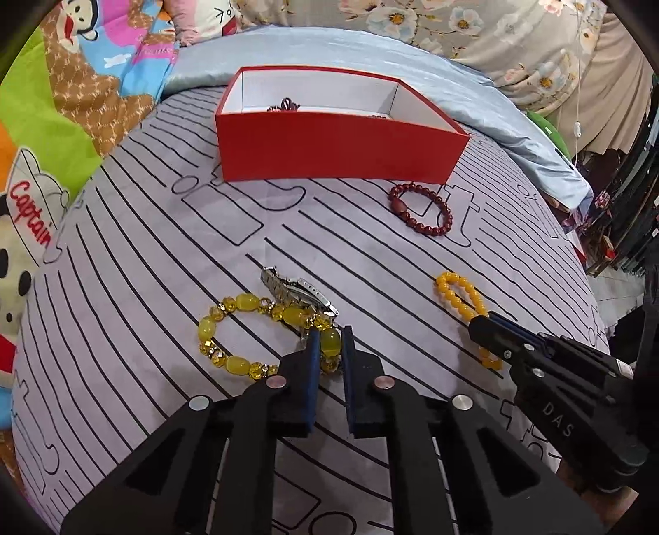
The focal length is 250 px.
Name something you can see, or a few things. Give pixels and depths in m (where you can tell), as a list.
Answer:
- yellow crystal bracelet (247, 329)
- silver watch (296, 290): 0.147 m
- red box (338, 152): 0.195 m

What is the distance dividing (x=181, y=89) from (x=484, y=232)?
51.8 centimetres

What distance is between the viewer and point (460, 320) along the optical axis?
0.163 metres

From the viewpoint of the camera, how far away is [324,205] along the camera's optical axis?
199mm

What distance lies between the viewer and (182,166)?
0.666 ft

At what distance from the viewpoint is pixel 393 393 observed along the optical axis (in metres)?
0.071

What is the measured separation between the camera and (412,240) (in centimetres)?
19.6

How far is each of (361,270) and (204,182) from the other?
154mm

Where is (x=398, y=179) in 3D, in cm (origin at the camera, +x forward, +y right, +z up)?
(23.2, 6.7, 8.6)

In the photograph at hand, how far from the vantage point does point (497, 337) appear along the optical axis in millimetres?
123

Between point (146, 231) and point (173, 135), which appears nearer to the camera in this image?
point (146, 231)

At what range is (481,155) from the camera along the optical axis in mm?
321

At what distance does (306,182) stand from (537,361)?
0.696ft

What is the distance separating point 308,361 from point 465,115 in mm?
520

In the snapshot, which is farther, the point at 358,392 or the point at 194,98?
the point at 194,98

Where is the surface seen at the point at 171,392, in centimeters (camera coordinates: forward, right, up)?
(10.9, -8.9, -7.0)

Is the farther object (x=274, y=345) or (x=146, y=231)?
(x=146, y=231)

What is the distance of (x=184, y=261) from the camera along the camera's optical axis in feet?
0.502
